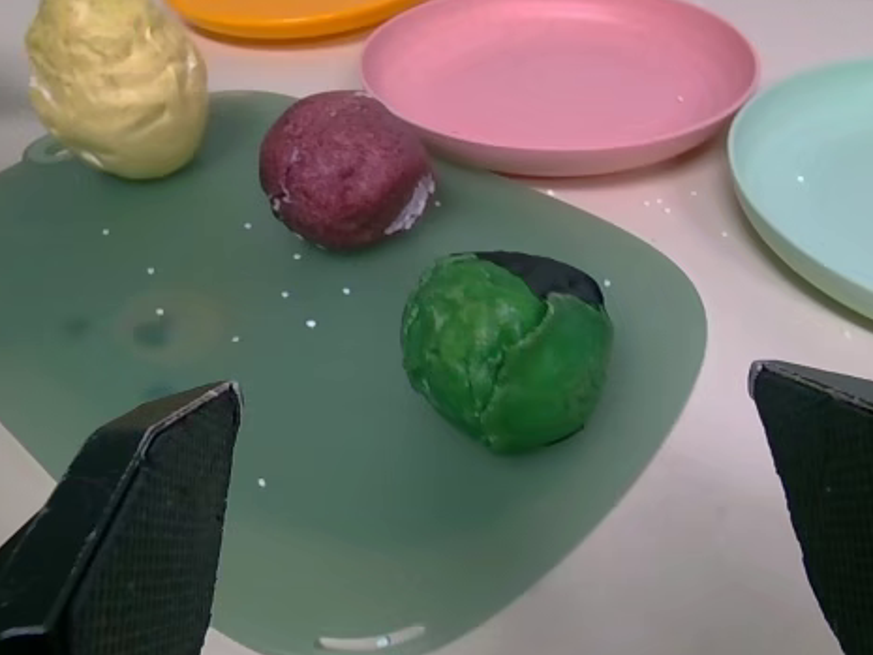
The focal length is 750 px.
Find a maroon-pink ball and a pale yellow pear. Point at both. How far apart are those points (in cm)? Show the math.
Maroon-pink ball: pixel (344, 167), depth ≈ 26.3 cm
Pale yellow pear: pixel (119, 85), depth ≈ 29.8 cm
Offset across the image ≈ 10.4 cm
Depth offset = 29.8 − 26.3 = 3.5 cm
Distance = √(offset across the image² + depth offset²) = √(10.4² + 3.5²) = 11.0 cm
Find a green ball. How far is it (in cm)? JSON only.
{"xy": [505, 333], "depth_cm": 19.4}
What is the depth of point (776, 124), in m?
0.34
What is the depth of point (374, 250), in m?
0.30
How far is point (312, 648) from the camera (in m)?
0.19
